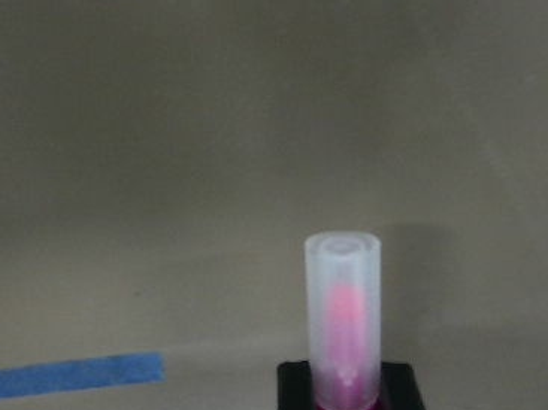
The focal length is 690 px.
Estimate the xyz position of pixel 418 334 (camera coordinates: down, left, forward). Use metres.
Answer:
(0.034, -0.038, 0.182)

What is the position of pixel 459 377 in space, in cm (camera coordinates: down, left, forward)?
(4.5, -4.9, 18.4)

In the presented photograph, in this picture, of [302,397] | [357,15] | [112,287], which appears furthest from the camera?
[112,287]

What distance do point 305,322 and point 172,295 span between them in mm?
36

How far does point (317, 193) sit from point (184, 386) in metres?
0.068

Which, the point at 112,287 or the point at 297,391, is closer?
the point at 297,391

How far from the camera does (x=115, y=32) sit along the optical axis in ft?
0.551

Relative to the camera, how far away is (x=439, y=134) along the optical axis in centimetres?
16.6

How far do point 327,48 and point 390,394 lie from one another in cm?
7.9

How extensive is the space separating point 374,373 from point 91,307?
84mm

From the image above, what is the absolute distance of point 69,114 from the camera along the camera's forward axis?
176 millimetres

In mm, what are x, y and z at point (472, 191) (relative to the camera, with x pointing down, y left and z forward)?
(-3, -49, 169)

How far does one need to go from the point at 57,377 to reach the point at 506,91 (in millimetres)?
144

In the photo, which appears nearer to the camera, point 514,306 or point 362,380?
point 362,380

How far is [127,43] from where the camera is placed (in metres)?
0.168

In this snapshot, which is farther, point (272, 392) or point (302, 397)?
point (272, 392)

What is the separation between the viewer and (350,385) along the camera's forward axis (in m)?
0.143

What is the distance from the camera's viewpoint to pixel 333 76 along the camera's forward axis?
0.165 meters

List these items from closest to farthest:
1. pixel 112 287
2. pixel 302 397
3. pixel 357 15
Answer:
pixel 302 397
pixel 357 15
pixel 112 287

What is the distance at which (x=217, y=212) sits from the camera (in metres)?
0.179

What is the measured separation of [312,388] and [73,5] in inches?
4.16

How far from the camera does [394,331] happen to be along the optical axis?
0.183 m

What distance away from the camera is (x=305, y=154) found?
17.1cm
